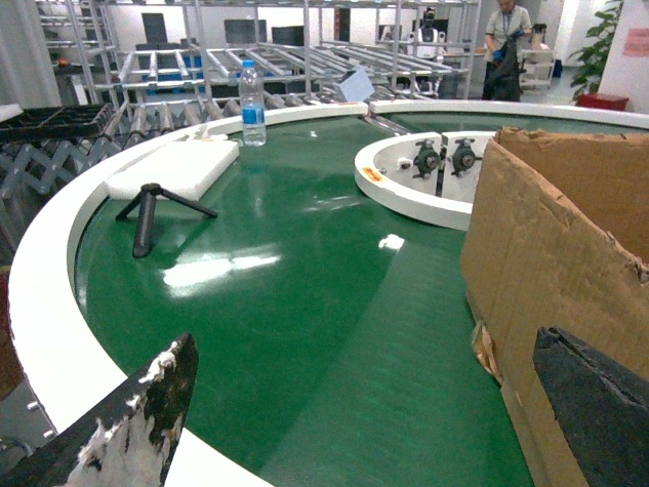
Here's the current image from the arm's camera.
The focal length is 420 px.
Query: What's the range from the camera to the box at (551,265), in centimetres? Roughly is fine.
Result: 27
